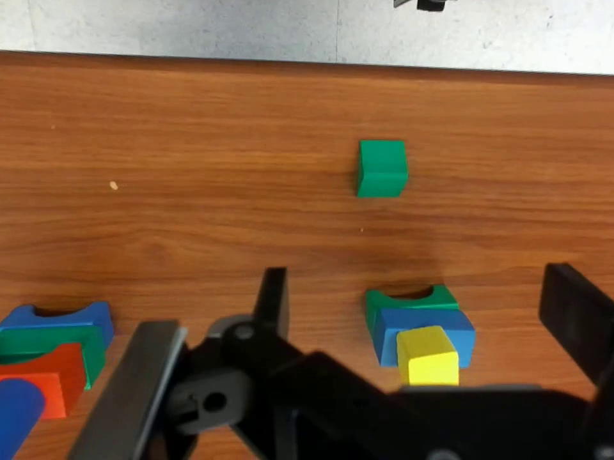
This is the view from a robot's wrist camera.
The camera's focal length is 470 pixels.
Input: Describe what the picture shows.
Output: A black gripper hovers over a brown wood-grain surface with a lone green block, a cluster of green, blue and yellow blocks, and a group of blue, green and red blocks at the lower left.
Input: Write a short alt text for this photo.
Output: Colorful toy blocks on a wood-grain table, seen from above past a black robot gripper.
Input: The yellow block seen at (428, 357) — depth? I need it in millimetres.
Output: around 272 millimetres
Input: Compared with the spot at pixel (560, 182), is the spot at pixel (579, 356) farther from the camera? Return a boolean.
Output: false
Input: Next, the distance between the yellow block seen at (428, 357) and the spot at pixel (242, 217). I need it in millimetres.
Output: around 156 millimetres
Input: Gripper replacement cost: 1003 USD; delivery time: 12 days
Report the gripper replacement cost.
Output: The gripper replacement cost is 1003 USD.
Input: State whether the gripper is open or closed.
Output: The gripper is open, with its two dark fingers spread wide apart.
Input: the spot at pixel (559, 46) vs the spot at pixel (180, 273), which is further away
Output: the spot at pixel (559, 46)
